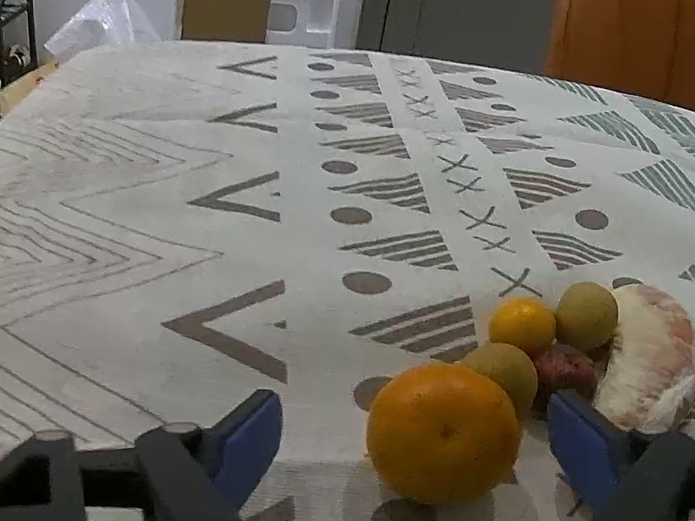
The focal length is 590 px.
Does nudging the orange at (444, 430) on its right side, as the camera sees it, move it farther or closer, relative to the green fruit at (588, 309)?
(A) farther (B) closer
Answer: A
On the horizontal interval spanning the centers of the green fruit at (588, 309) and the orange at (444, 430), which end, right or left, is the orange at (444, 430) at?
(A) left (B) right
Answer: A
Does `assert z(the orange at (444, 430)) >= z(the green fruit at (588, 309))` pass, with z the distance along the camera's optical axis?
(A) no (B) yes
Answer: A
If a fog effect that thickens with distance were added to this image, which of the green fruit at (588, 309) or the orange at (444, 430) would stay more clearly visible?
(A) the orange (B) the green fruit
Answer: A
